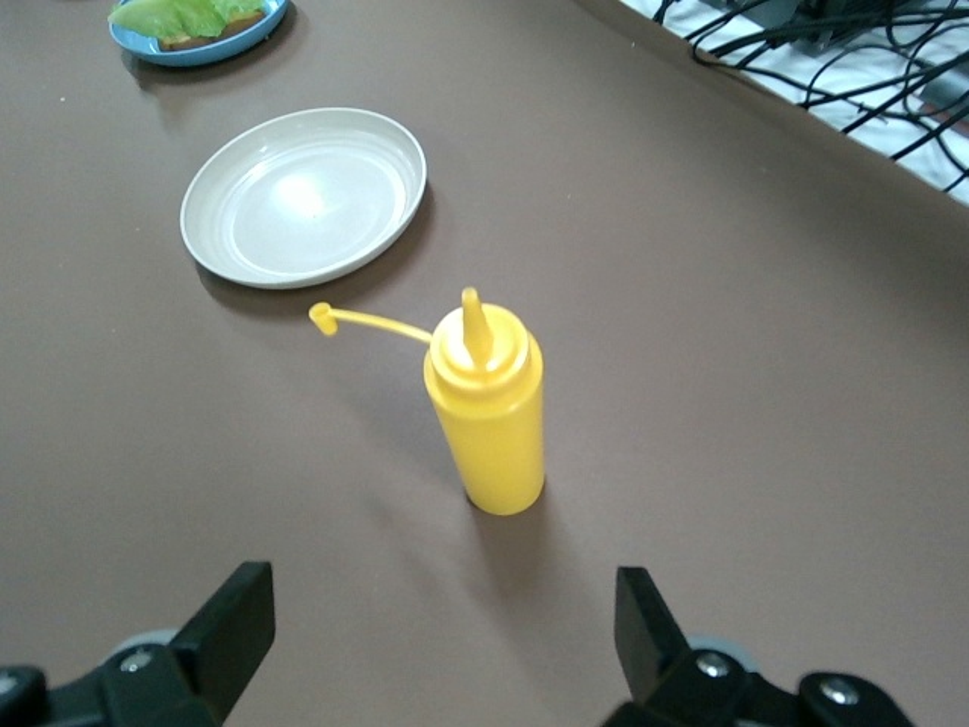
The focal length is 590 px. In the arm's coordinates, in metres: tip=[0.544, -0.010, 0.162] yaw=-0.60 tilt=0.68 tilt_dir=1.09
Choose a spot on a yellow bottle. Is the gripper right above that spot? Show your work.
Yellow bottle: at (488, 411)
Spot straight below the gripper: (498, 648)
Gap right in the picture ≈ 0.009 m
Gap up in the picture ≈ 0.068 m
Picture right, in the arm's axes = (cos(yaw), sin(yaw)) = (cos(-0.60), sin(-0.60)) = (0.825, -0.565)
Picture up, in the arm's axes = (-sin(yaw), cos(yaw)) = (0.565, 0.825)
Move = gap right × picture right + gap up × picture up = 0.009 × (0.825, -0.565) + 0.068 × (0.565, 0.825) = (0.046, 0.051) m
Goal = tip + move = (0.544, -0.010) + (0.046, 0.051) = (0.590, 0.041) m
Distance to move = √(0.046² + 0.051²) = 0.069 m
Lined up (within 0.02 m)? 0.069 ≥ 0.02, so no
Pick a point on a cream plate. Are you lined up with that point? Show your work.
Cream plate: at (303, 197)
Spot straight below the gripper: (498, 648)
Gap right in the picture ≈ -0.154 m
Gap up in the picture ≈ 0.343 m
Picture right, in the arm's axes = (cos(yaw), sin(yaw)) = (cos(-0.60), sin(-0.60)) = (0.825, -0.565)
Picture up, in the arm's axes = (-sin(yaw), cos(yaw)) = (0.565, 0.825)
Move = gap right × picture right + gap up × picture up = -0.154 × (0.825, -0.565) + 0.343 × (0.565, 0.825) = (0.067, 0.370) m
Goal = tip + move = (0.544, -0.010) + (0.067, 0.370) = (0.611, 0.360) m
Distance to move = √(0.067² + 0.370²) = 0.376 m
Lined up (within 0.02 m)? 0.376 ≥ 0.02, so no
